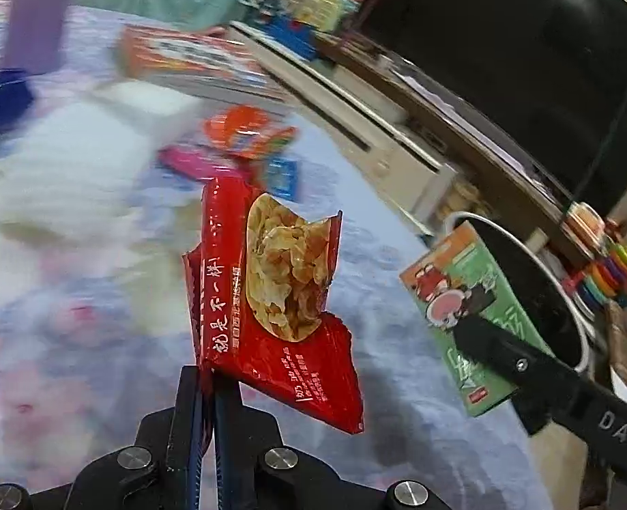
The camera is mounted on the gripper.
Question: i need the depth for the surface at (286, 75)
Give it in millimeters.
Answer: The depth is 1574 millimeters.

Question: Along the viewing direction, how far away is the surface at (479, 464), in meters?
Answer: About 0.214 meters from the camera.

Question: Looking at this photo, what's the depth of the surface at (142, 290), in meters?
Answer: About 0.186 meters.

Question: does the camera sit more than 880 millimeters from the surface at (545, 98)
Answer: Yes.

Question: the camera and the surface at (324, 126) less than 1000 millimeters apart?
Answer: No.

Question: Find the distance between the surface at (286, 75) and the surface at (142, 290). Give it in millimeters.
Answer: It's about 1567 millimeters.

